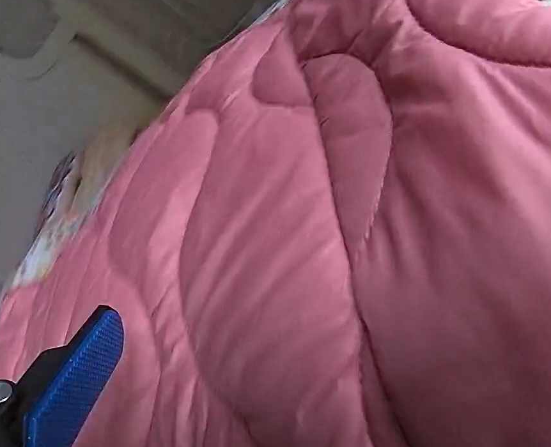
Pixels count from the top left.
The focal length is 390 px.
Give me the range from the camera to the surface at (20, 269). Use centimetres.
61.4

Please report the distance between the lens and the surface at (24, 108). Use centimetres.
114.3

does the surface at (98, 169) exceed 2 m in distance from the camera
No

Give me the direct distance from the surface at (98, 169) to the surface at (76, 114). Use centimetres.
27.8

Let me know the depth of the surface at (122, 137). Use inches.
46.0

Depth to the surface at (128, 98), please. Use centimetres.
117.4

